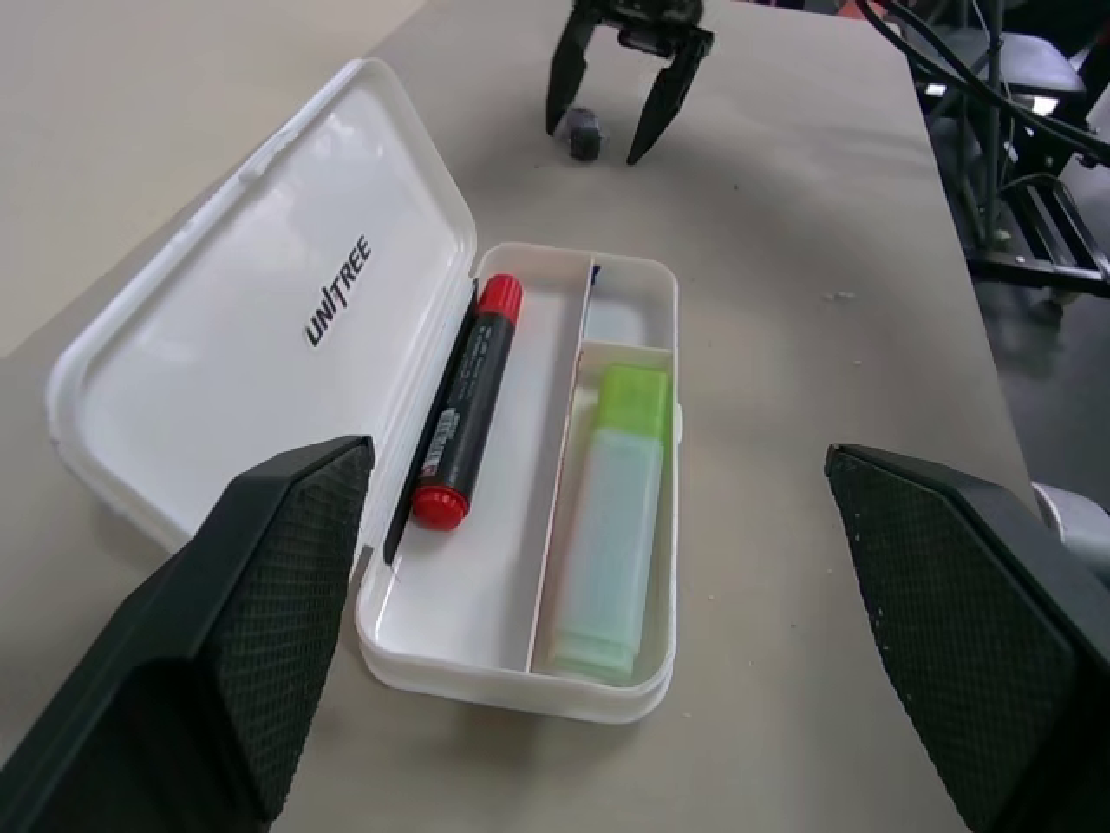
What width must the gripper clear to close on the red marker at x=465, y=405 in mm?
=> 17 millimetres.
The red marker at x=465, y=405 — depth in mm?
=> 228 millimetres.
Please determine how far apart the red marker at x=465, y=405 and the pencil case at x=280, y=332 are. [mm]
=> 67 millimetres.
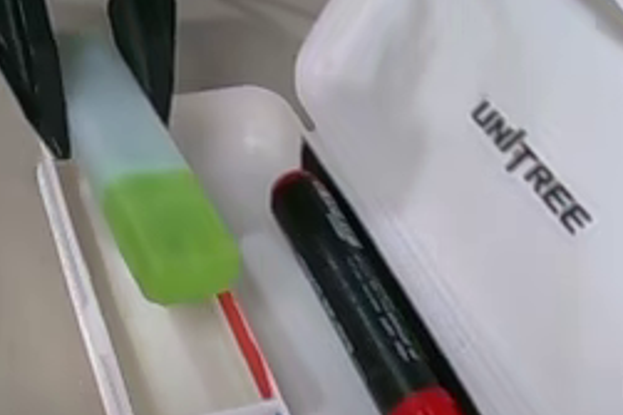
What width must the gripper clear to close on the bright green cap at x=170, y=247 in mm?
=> 27 millimetres.
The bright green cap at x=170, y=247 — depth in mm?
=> 260 millimetres.
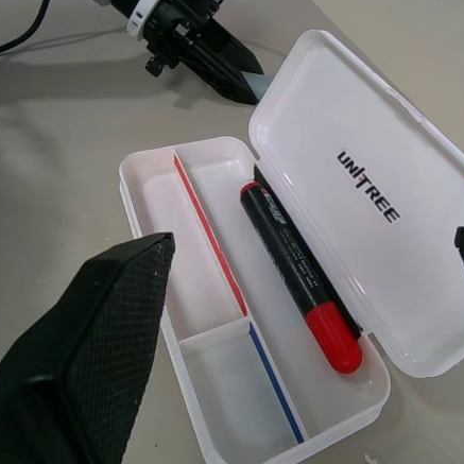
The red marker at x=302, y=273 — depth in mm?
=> 219 millimetres.
